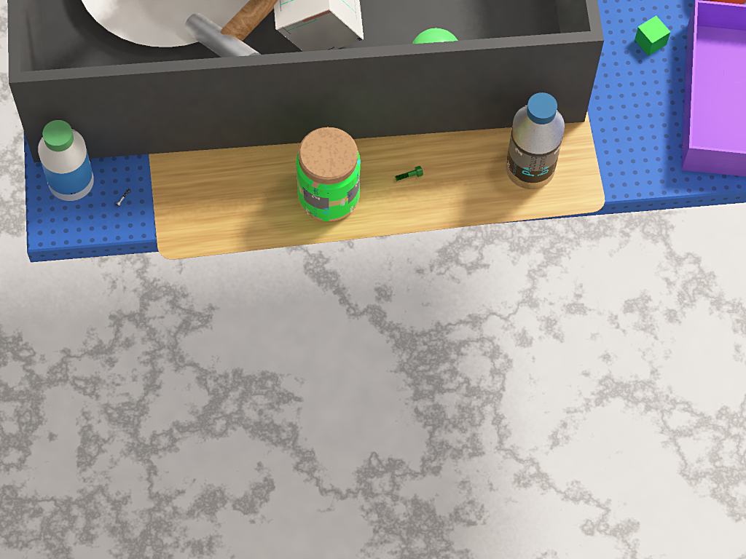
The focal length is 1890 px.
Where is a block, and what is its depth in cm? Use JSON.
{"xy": [652, 36], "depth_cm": 208.6}
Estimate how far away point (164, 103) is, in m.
1.950
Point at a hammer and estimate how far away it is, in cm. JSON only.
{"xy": [232, 30], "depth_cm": 203.1}
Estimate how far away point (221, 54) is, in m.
2.025
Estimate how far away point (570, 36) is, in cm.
191.7
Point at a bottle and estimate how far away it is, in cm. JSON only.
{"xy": [535, 143], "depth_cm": 194.6}
